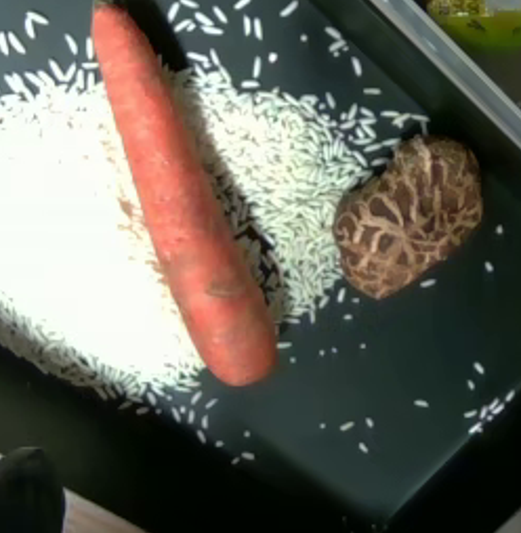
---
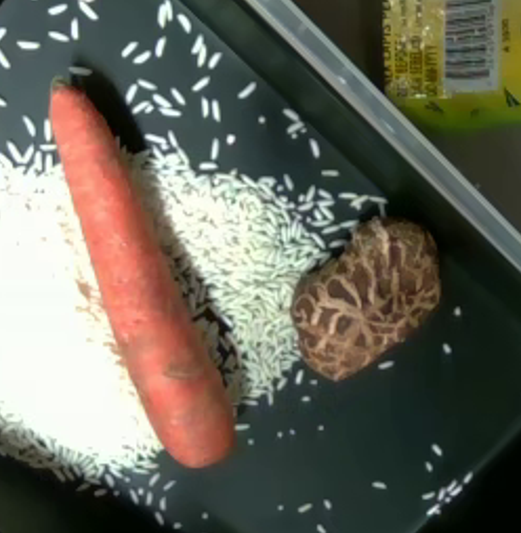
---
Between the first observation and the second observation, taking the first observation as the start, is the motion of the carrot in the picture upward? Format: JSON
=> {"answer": "no"}
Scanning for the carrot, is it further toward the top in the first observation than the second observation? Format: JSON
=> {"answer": "yes"}
